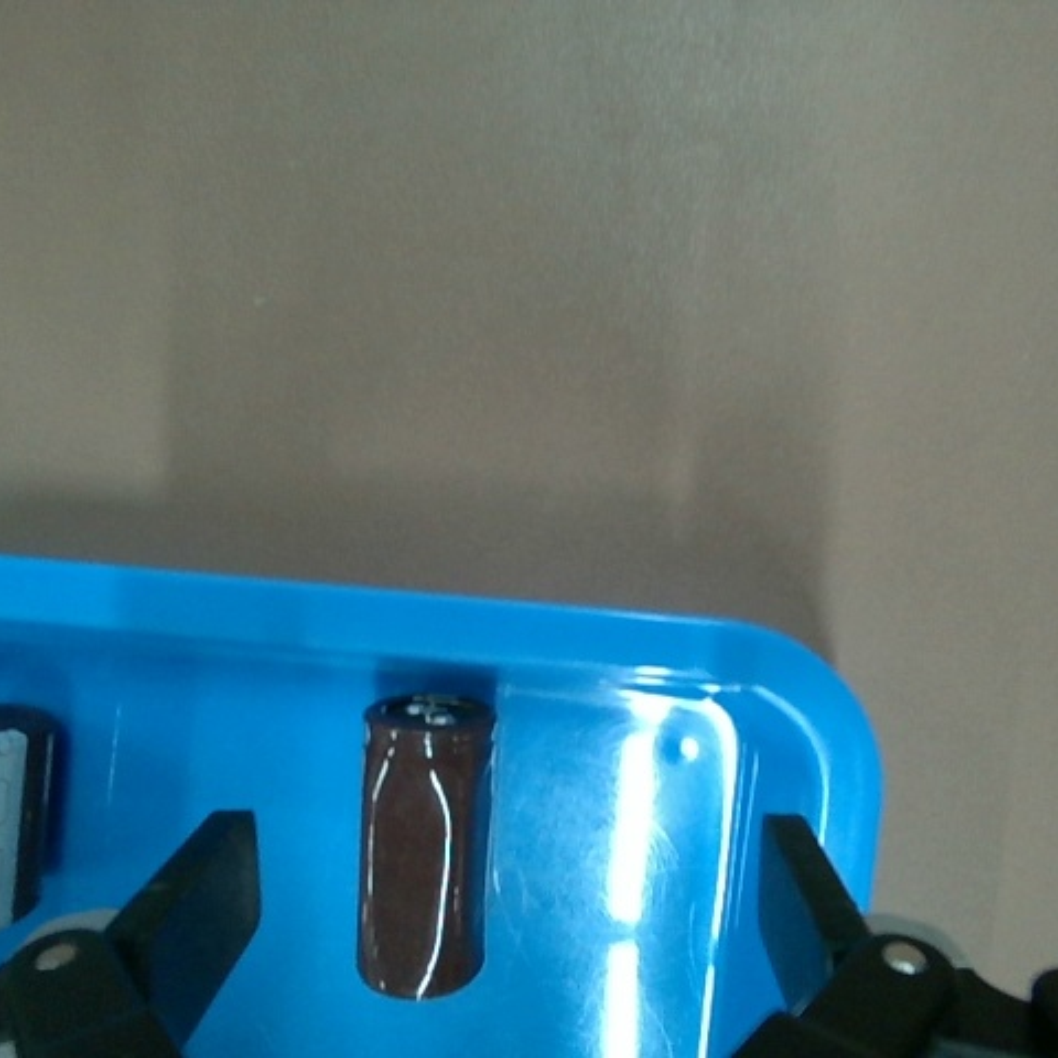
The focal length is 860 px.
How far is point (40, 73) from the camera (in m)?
0.20
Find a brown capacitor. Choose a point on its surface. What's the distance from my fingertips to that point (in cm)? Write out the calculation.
Where the fingertips would meet: pixel (508, 861), depth ≈ 16.4 cm
Brown capacitor: pixel (430, 843), depth ≈ 18.3 cm
Ahead = object depth − fingertip depth = 18.3 − 16.4 = 1.9 cm
Right of the fingertips ≈ -1.8 cm
Down from the fingertips ≈ 0.3 cm
Total distance = √(ahead² + right² + down²) = √(1.9² + (-1.8)² + 0.3²) = 2.6 cm
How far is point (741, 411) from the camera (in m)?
0.20
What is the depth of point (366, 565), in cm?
20.9
